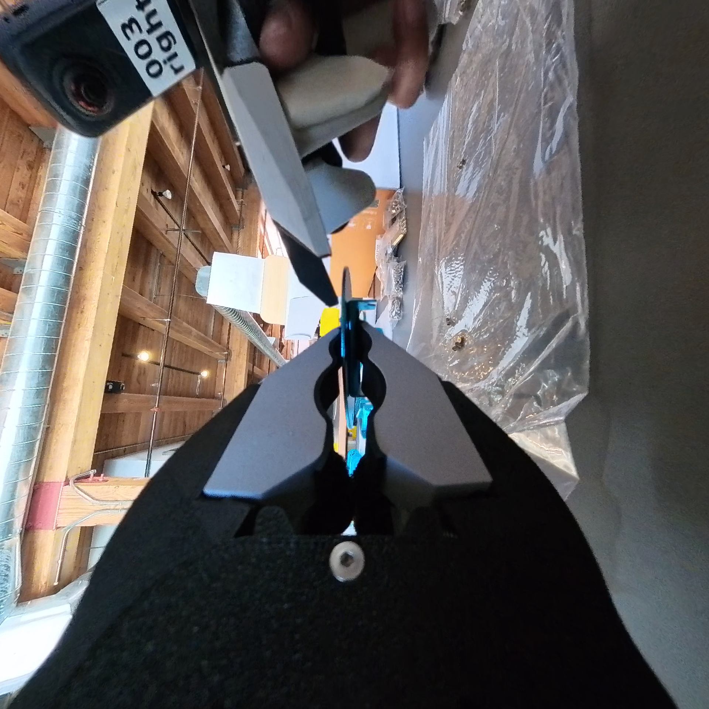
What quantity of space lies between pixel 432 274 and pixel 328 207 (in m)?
0.125

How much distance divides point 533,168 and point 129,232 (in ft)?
12.251

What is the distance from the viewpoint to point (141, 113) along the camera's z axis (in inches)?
119.75

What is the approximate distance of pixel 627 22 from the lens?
3.74 inches

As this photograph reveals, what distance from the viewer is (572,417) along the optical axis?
0.108m

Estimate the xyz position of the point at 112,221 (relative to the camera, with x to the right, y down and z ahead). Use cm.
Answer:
(-216.1, -118.8, 265.6)

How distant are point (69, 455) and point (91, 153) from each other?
241.8 centimetres

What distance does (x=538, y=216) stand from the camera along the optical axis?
0.429ft

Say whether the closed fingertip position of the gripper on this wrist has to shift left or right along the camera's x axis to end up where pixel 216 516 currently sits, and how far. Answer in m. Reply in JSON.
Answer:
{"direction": "left", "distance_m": 0.028}

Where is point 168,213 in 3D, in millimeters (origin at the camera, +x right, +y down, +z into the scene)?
(-2974, -2259, 4758)

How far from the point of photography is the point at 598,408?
99mm

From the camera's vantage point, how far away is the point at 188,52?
16.0 cm

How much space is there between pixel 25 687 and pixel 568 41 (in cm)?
22.6

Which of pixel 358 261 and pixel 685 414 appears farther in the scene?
pixel 358 261

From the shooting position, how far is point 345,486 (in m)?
0.090

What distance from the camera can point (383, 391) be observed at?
0.096 m

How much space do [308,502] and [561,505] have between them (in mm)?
55

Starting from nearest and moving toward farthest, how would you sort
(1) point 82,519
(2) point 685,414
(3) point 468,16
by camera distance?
(2) point 685,414, (3) point 468,16, (1) point 82,519

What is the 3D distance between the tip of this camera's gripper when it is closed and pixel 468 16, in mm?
250

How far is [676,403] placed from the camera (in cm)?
7.7

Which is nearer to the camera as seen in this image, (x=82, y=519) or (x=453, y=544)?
(x=453, y=544)

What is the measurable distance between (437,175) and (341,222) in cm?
14.7

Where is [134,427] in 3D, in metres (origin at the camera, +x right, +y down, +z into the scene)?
(-3.110, 1.028, 4.214)

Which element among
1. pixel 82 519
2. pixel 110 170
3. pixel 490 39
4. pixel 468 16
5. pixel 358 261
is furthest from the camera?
pixel 110 170

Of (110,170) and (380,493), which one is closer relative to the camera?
(380,493)

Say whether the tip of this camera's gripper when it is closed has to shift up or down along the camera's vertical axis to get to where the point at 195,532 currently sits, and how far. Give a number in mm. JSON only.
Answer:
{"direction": "down", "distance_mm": 49}

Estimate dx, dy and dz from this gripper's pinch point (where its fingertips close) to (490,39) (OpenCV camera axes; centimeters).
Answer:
(8.1, -17.4, 2.5)
